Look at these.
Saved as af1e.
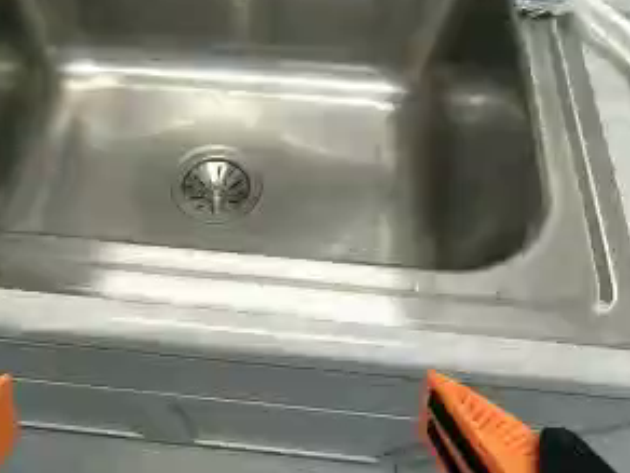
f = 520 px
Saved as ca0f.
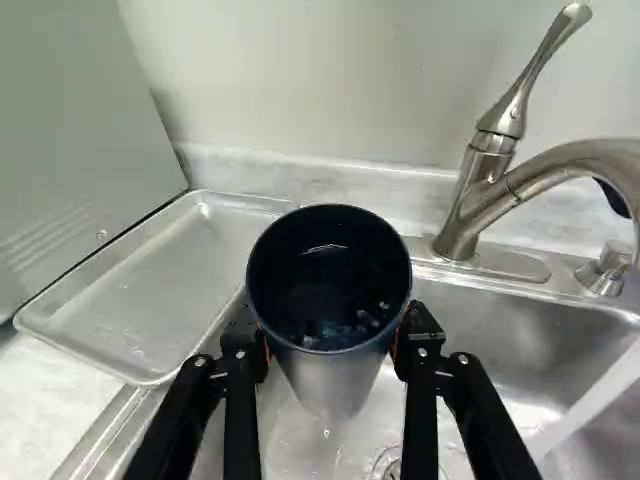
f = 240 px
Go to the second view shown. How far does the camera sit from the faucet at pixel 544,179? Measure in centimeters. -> The faucet at pixel 544,179 sits about 18.4 centimetres away.
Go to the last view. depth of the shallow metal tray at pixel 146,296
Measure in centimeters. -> Looks like 30.7 centimetres.
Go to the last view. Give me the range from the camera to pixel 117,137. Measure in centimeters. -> Somewhere near 32.7 centimetres.
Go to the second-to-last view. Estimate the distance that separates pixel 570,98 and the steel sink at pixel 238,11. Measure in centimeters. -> Around 38.4 centimetres.
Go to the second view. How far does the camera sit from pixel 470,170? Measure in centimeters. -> Its depth is about 26.7 centimetres.
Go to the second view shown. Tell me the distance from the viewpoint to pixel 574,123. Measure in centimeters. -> Close to 30.5 centimetres.
